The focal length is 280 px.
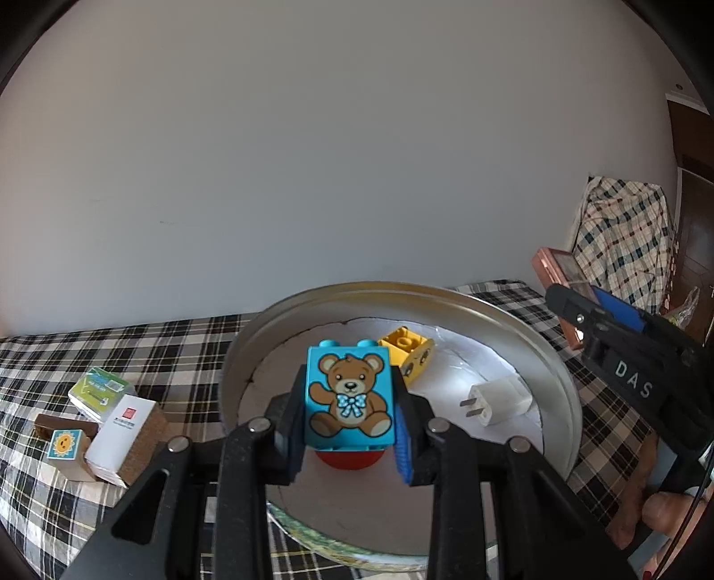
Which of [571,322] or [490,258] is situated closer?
[571,322]

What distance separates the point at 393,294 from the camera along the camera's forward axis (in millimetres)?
301

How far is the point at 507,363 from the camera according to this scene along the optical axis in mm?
246

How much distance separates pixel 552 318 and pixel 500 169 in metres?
0.269

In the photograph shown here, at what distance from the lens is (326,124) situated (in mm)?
280

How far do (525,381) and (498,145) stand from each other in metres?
0.374

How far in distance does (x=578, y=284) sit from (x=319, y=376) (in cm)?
17.6

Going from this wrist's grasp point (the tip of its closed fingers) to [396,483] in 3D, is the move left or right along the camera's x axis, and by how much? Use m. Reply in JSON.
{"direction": "right", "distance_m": 0.032}

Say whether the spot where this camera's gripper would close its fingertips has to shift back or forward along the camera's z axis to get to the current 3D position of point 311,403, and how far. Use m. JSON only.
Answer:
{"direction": "back", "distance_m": 0.037}

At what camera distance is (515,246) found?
1.511 feet

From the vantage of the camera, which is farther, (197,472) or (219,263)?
(219,263)

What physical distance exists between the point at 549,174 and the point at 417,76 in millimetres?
351

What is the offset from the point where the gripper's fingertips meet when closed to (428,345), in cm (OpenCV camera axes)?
(7.1, 0.1, 10.6)

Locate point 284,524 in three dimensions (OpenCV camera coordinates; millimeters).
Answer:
(-28, 95, 89)

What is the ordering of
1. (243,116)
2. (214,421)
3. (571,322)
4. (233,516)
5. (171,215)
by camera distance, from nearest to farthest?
(233,516) < (571,322) < (214,421) < (243,116) < (171,215)

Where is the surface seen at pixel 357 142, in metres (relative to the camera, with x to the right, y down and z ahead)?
(0.011, -0.205, 0.302)

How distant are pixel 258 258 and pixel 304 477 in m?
0.263

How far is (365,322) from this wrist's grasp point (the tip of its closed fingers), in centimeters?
18.3

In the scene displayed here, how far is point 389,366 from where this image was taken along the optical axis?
101 mm

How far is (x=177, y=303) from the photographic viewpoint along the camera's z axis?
319 mm

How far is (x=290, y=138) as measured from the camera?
277mm

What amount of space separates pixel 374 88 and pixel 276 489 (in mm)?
425

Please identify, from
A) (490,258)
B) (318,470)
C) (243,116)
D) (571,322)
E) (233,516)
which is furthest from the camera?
(490,258)

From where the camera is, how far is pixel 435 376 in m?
0.250

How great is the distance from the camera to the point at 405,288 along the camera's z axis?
11.69 inches

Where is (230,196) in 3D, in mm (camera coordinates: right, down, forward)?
(-142, -132, 288)
